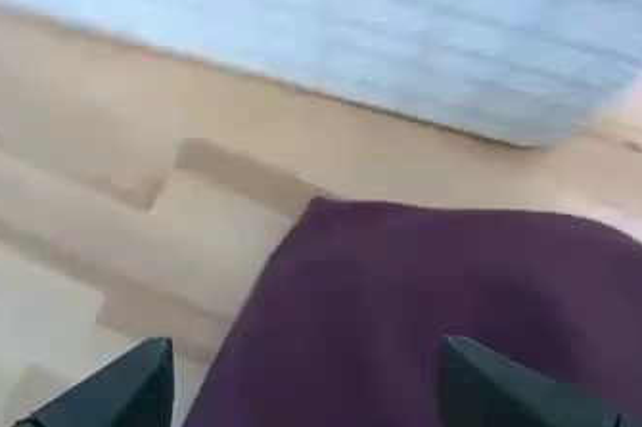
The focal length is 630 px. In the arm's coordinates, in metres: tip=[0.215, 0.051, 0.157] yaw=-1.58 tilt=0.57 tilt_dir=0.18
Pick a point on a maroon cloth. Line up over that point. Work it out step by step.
Maroon cloth: at (338, 383)
Spot straight below the gripper: (331, 387)
Gap right in the image ~ 0.002 m
Gap up in the image ~ 0.001 m
Image right, in the arm's axes = (cos(yaw), sin(yaw)) = (cos(-1.58), sin(-1.58)) = (-0.009, -1.000)
Image up, in the arm's axes = (-sin(yaw), cos(yaw)) = (1.000, -0.009)
Move = gap right * image right + gap up * image up = 0.002 * (-0.009, -1.000) + 0.001 * (1.000, -0.009) = (0.001, -0.002) m
New position = tip + move = (0.215, 0.051) + (0.001, -0.002) = (0.216, 0.049) m
Distance to move = sqrt(0.001**2 + (-0.002)**2) = 0.002 m
Lined up already (within 0.02 m)? 0.002 < 0.02, so yes
